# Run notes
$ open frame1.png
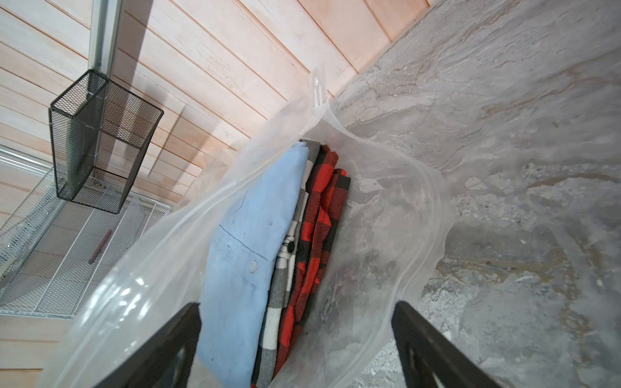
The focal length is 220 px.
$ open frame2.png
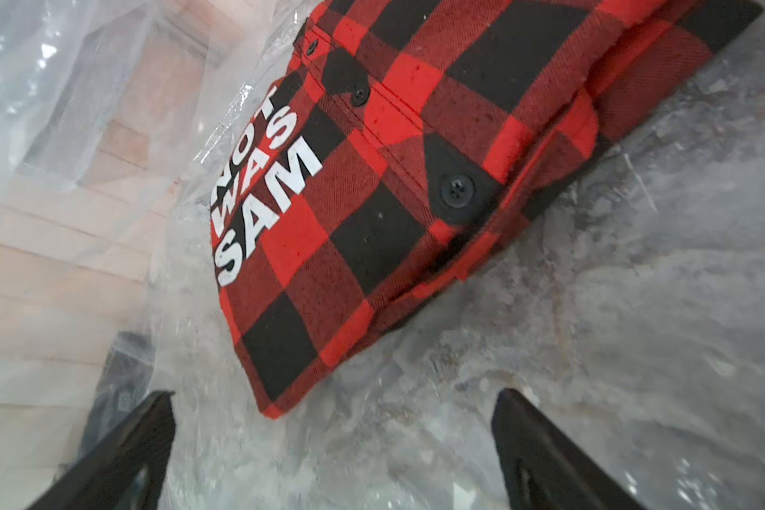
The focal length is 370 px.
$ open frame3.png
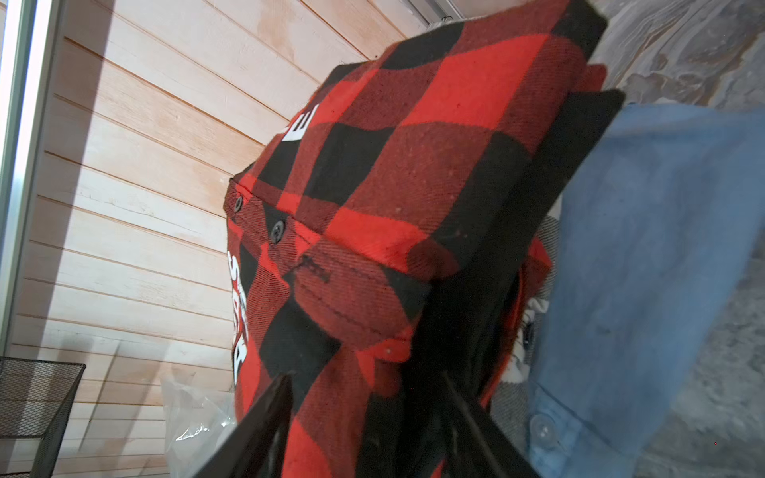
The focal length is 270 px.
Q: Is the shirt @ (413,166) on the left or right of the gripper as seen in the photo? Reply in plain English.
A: The shirt @ (413,166)? right.
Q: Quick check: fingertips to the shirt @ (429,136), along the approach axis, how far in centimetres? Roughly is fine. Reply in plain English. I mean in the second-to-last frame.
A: Something like 9 cm.
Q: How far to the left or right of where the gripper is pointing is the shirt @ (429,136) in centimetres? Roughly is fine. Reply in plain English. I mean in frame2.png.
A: Probably 4 cm right.
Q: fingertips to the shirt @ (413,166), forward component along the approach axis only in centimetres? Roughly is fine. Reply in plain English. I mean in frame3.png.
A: Roughly 3 cm ahead of the tips.
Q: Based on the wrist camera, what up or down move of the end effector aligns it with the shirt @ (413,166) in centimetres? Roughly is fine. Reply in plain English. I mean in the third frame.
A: Go 7 cm up.
